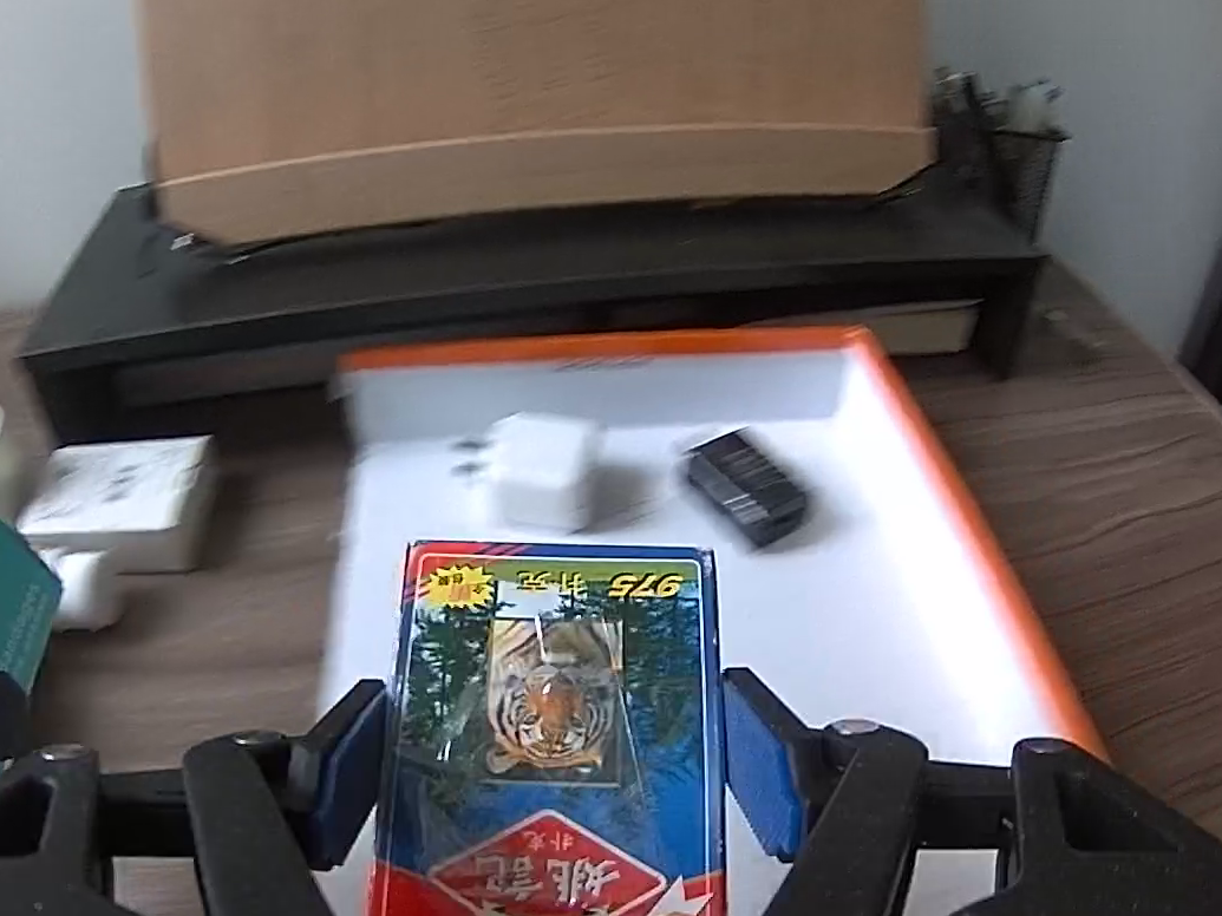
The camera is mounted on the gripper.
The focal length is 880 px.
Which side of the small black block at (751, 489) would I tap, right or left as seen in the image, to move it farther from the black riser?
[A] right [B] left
B
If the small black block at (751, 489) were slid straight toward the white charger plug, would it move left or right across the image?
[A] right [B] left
B
